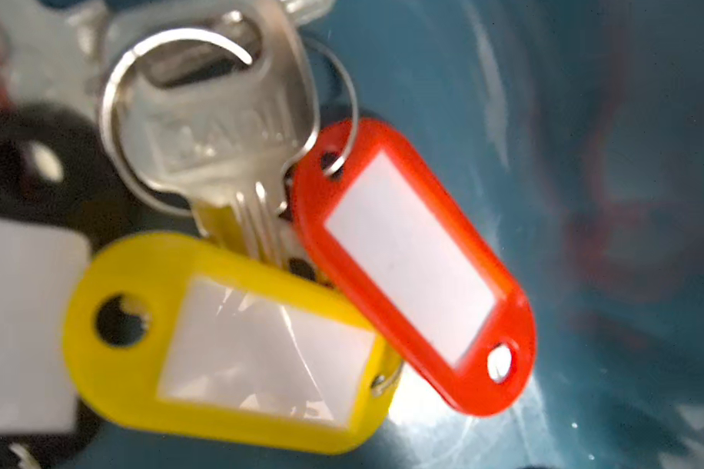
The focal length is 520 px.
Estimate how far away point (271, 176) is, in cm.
6.7
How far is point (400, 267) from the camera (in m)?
0.07
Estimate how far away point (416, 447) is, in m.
0.09
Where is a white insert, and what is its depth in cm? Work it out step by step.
Position in the image: (382, 224)
Edges: (350, 184), (480, 330)
Apparent size = √((480 - 350)² + (330 - 184)²) = 195 px
Real size ≈ 2.9 cm
Depth = focal length · real size / apparent size = 520 · 2.9 / 195 = 7.7 cm
